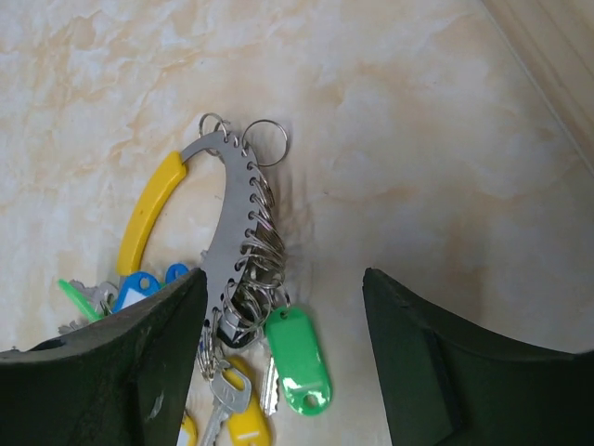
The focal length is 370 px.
[request] Distance, please: fingertips to the green tag near (303, 378). (in centimetres) Reply in plain English.
[reply] I'd put it at 4.8 centimetres.
[request] Euclidean distance, fingertips → the yellow tag near (248, 426)? (in centimetres) Reply in plain English.
[reply] 7.9 centimetres, roughly.
